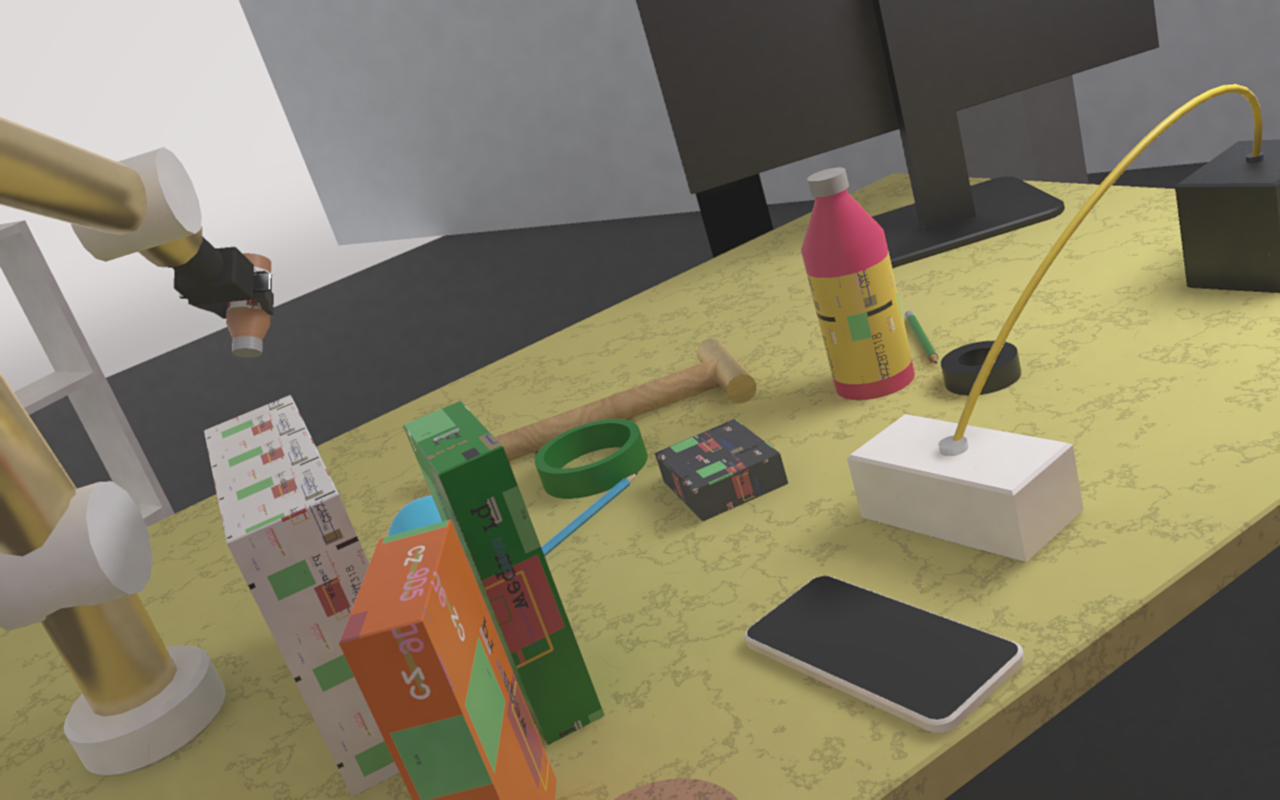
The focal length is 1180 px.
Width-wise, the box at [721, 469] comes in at 8.1 centimetres.
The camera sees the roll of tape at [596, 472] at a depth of 94.2 centimetres.
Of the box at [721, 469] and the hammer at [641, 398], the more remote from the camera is the hammer.
